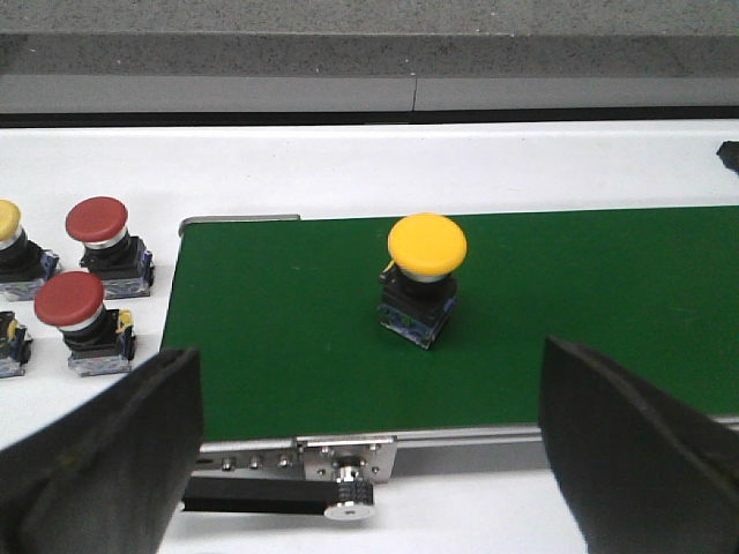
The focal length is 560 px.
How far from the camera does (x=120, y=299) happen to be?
0.415 meters

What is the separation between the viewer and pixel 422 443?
0.979ft

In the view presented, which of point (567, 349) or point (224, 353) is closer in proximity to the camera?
point (567, 349)

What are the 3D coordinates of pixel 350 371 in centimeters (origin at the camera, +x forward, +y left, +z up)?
(31.0, 1.1, -6.6)

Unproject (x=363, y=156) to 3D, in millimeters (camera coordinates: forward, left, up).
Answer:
(516, 7, 87)

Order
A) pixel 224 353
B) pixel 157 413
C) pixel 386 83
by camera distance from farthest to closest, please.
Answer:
pixel 386 83 > pixel 224 353 > pixel 157 413

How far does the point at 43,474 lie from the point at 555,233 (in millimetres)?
351

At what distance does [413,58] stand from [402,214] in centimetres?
13.5

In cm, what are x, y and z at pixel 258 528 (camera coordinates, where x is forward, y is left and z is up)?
(32.3, 6.4, -15.7)

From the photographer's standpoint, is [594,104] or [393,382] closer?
[393,382]

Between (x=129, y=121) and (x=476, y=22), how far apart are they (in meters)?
0.327

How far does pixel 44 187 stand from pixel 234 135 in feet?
0.542

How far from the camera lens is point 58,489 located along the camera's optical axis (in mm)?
63

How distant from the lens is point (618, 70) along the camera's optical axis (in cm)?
50.5

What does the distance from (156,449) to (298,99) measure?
471 mm

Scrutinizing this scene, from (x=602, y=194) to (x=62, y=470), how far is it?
1.624 ft

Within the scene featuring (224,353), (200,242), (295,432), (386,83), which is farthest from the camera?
(386,83)

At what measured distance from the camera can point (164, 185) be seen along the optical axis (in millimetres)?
487

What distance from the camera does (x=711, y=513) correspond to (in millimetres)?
66

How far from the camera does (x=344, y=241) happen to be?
1.203 feet

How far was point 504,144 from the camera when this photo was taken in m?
0.531

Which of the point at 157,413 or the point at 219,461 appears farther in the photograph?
the point at 219,461

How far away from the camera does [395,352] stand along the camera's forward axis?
31.8 cm
